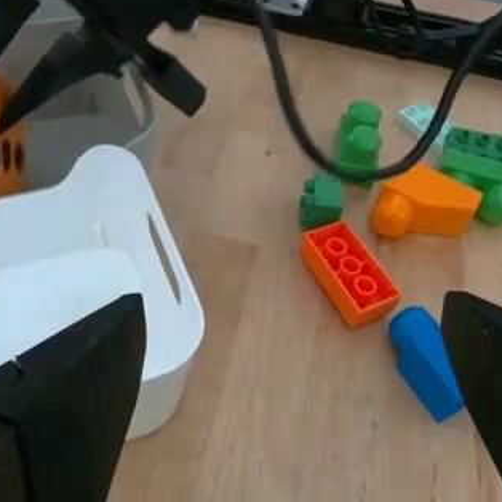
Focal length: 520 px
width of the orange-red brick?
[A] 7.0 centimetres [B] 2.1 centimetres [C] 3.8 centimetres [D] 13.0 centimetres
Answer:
[C] 3.8 centimetres
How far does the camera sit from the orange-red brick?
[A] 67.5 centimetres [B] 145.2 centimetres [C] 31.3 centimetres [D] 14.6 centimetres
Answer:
[C] 31.3 centimetres
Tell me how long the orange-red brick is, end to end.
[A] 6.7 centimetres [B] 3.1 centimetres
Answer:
[A] 6.7 centimetres
